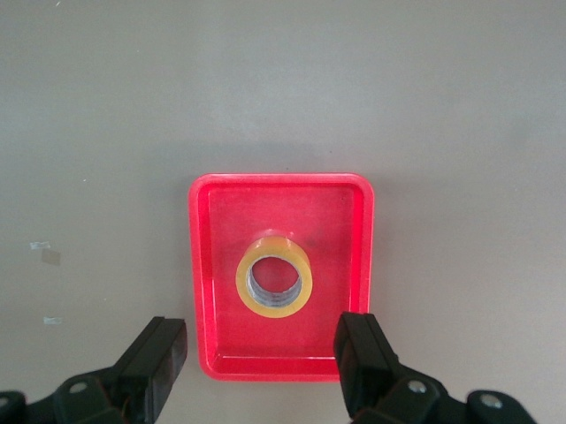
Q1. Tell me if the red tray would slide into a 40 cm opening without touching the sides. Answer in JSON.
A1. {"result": true}

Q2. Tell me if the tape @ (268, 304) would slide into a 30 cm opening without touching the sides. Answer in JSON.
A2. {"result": true}

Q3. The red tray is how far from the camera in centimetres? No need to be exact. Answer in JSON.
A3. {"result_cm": 52}

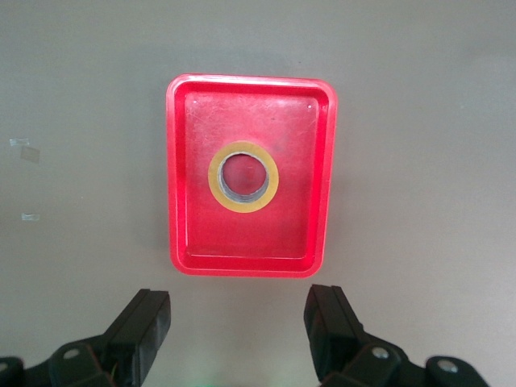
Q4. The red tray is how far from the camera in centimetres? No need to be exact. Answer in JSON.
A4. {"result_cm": 52}

